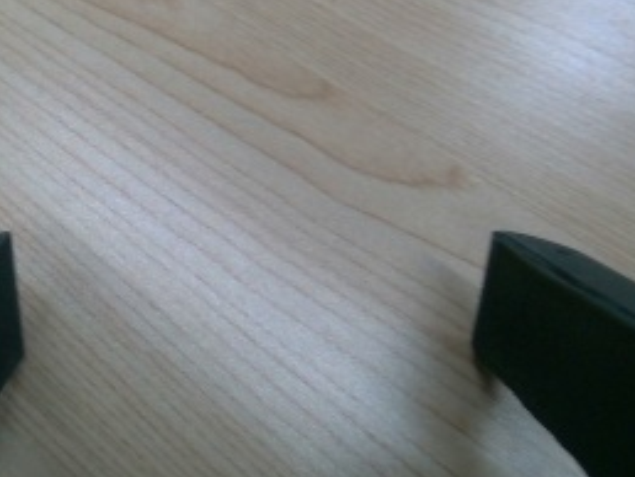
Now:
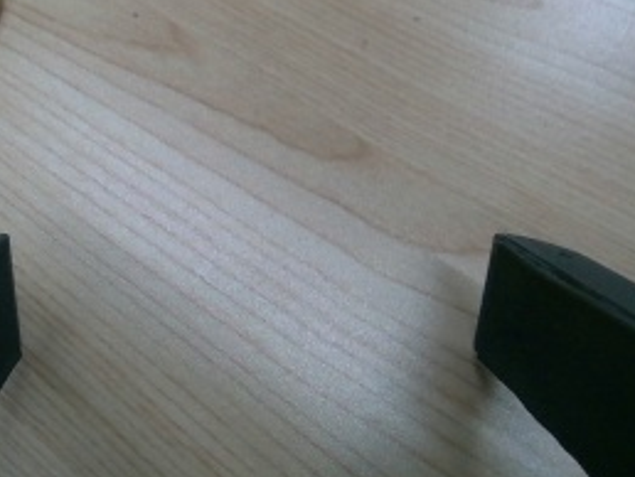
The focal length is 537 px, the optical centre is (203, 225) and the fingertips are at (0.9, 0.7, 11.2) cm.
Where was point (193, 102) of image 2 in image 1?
[168, 42]
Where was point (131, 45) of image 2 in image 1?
out of view
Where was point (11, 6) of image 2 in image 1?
out of view
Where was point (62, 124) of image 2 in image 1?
[44, 57]
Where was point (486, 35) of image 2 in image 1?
out of view
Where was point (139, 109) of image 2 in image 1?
[117, 47]
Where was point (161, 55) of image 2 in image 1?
[140, 0]
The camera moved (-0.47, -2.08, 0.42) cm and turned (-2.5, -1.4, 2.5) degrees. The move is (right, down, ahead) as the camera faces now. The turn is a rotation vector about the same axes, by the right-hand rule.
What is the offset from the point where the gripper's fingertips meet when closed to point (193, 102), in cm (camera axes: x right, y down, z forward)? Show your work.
In image 1: (168, 42)
Lens distortion: small
Corrected for the turn = (168, 42) rotated by (2.5, 1.4, -2.5) degrees = (172, 17)
Disparity in y = 17 - 102 = -85 px
Pixels from centre = 17 - 225 = -208 px
Depth = (focal length · move down - pixels from centre · move ahead) / disparity = (537 · (-2.08) - (-208) · 0.42) / (-85) = (-1116.96 - (-87.36)) / (-85) = -1029.6 / (-85) = 12.1 cm
Right of the camera = (x - centre x) · depth / focal length = (193 - 203) · 12.1 / 537 = -0.2 cm
Down from the camera = (y - centre y) · depth / focal length = (102 - 225) · 12.1 / 537 = -2.8 cm
Offset = (right, down, depth) - fingertips = (-0.2, -2.8, 12.1) - (0.9, 0.7, 11.2) = (-1.1, -3.5, 0.9) cm
Between the fingers? no
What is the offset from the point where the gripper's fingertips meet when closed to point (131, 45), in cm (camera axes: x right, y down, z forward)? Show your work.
In image 1: out of view, so can't triangulate
Depth by eye ≈ 12.6 cm
Right of the camera = (x - centre x) · depth / focal length = (131 - 203) · 12.6 / 537 = -1.7 cm
Down from the camera = (y - centre y) · depth / focal length = (45 - 225) · 12.6 / 537 = -4.2 cm
Offset = (right, down, depth) - fingertips = (-1.7, -4.2, 12.6) - (0.9, 0.7, 11.2) = (-2.6, -4.9, 1.4) cm
Between the fingers? no
